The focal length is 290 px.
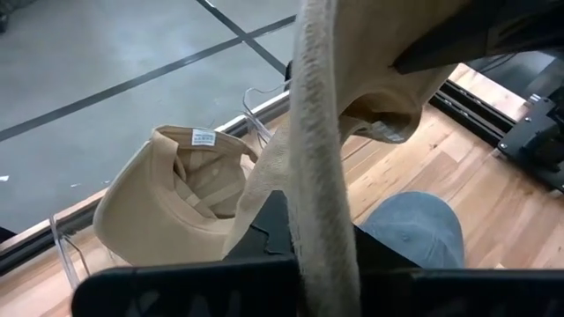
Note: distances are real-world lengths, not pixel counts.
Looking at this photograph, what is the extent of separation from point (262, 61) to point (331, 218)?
2054 millimetres

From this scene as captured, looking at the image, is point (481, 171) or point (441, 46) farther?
point (481, 171)

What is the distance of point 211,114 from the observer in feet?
5.462

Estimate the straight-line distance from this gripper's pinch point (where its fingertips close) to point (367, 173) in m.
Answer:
0.398

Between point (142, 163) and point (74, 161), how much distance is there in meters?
1.410

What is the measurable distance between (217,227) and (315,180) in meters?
0.324

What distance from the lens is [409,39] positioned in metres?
0.124

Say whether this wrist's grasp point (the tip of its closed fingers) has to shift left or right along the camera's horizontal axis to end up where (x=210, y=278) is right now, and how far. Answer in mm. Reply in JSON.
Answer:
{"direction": "left", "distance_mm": 19}

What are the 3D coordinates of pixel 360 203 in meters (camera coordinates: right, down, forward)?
(0.122, 0.068, 0.451)

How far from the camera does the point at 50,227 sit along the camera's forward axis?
0.379m

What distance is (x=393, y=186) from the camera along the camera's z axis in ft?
1.559

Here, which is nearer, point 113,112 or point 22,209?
point 22,209

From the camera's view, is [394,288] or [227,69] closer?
[394,288]

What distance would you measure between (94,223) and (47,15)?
2.621 meters

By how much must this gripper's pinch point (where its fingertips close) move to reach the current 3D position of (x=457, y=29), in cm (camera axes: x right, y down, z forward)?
(6.0, -7.2, 0.4)

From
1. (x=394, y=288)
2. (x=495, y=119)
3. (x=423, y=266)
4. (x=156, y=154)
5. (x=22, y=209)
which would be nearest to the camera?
(x=394, y=288)

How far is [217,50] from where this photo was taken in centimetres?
201.4

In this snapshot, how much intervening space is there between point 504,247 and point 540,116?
306 mm

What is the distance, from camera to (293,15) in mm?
2356

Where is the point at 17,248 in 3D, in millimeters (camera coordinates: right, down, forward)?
(-342, 113, 362)

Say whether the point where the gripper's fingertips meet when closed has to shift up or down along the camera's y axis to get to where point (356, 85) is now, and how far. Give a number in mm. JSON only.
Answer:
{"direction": "up", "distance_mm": 53}

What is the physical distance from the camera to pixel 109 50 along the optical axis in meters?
1.924

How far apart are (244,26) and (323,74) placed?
2389 mm

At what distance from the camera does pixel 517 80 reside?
1.909 meters

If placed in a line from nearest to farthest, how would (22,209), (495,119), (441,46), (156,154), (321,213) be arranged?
(321,213), (441,46), (156,154), (495,119), (22,209)

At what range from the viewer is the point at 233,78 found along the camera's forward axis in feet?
6.092

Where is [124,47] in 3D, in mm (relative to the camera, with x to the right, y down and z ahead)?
(-1100, -781, 1955)
